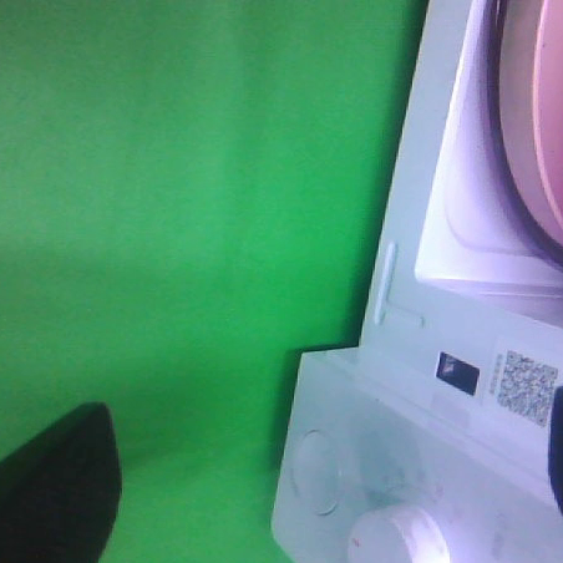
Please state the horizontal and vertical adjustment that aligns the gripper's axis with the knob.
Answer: Right by 2.7 centimetres; down by 9.2 centimetres
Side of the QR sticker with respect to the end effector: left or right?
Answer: Right
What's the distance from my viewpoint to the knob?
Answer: About 21.5 centimetres
